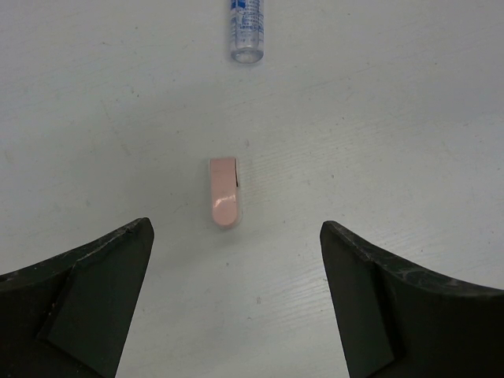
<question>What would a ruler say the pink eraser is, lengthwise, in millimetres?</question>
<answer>62 mm</answer>
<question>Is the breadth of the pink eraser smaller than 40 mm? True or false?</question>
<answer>true</answer>
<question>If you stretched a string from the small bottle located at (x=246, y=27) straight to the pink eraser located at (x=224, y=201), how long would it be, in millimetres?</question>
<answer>166 mm</answer>
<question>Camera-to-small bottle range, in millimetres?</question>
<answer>289 mm</answer>
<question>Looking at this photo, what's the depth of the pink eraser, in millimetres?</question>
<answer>263 mm</answer>
